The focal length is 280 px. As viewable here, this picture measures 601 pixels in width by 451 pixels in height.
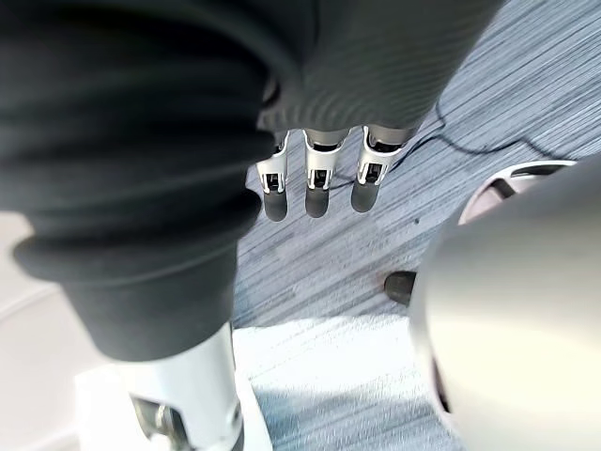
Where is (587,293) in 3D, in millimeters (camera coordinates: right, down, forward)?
(93, 18, 88)

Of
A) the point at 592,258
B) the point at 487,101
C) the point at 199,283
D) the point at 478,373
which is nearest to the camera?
the point at 199,283

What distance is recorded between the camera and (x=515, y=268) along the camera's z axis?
0.106m

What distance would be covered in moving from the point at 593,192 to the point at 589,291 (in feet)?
0.122

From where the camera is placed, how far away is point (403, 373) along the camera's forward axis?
1.733 feet

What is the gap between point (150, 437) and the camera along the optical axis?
0.064 meters

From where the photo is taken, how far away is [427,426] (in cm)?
49.9

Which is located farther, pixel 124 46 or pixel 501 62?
pixel 501 62

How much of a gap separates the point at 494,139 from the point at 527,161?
2.67 inches

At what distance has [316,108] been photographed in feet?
0.262

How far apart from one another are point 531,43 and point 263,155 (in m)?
0.749

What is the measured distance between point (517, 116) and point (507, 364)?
0.603 m

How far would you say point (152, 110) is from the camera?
0.043 metres

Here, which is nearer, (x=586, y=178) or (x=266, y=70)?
(x=266, y=70)

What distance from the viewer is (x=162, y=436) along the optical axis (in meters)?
0.062

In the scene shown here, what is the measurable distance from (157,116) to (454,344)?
136mm

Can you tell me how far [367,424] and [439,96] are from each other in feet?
1.988

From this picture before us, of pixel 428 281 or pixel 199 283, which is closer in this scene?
pixel 199 283

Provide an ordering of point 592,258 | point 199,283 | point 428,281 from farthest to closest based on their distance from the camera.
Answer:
point 428,281 → point 592,258 → point 199,283

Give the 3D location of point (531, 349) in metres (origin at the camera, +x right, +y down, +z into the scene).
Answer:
(0.082, 0.039, 0.097)

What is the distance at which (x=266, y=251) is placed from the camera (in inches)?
26.78

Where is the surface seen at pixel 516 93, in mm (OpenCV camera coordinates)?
(419, -271, 530)

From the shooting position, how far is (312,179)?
175mm
